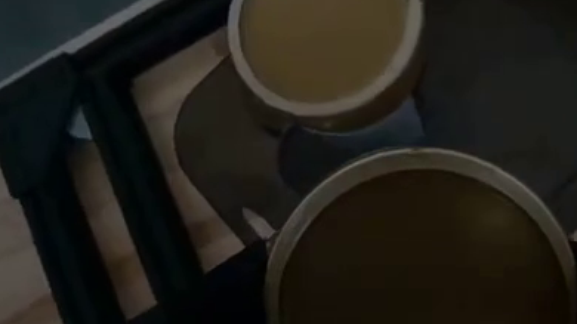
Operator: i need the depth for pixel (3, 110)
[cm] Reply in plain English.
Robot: Close to 29.0cm.
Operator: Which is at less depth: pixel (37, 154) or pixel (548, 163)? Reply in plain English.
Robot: Pixel (548, 163) is the nearer one.
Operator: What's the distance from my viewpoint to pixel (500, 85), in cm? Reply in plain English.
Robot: 22.9cm.
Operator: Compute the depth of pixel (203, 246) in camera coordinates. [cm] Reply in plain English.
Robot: Close to 27.2cm.
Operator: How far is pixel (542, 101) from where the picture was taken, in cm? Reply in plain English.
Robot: Around 22.1cm.
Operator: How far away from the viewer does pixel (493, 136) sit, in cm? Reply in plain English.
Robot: About 22.7cm.
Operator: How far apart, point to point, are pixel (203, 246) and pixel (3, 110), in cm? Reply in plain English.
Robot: My estimate is 13.3cm.
